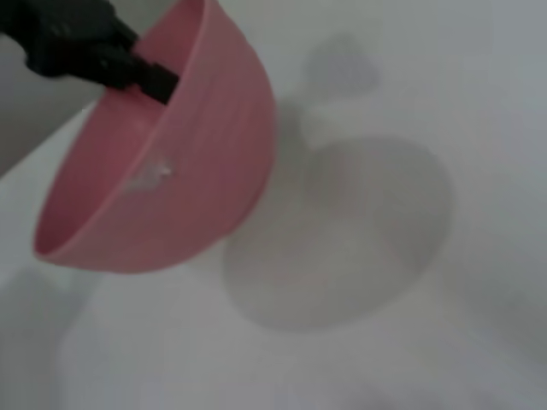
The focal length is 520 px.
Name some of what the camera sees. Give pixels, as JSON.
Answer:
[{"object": "bowl", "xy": [163, 163]}]

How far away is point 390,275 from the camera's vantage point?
0.915 ft

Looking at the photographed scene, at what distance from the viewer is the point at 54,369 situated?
14.03 inches

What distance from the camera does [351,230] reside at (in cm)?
31.1

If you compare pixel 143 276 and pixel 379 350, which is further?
pixel 143 276

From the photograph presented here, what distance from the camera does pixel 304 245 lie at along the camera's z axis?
0.321 meters

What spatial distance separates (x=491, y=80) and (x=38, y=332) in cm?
36.7

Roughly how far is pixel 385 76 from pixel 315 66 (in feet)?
0.245

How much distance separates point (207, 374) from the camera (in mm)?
293

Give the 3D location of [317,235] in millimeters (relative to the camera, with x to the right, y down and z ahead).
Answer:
(24, 18, 322)

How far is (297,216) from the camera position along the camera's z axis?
1.116ft

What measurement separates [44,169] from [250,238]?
319mm

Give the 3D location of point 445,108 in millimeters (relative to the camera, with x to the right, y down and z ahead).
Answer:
(109, -64, 342)

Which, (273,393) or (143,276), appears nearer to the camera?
(273,393)

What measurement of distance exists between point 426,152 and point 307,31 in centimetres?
22.0

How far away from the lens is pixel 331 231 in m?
0.318

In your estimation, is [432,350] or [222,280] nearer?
[432,350]

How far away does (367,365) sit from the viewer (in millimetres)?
252
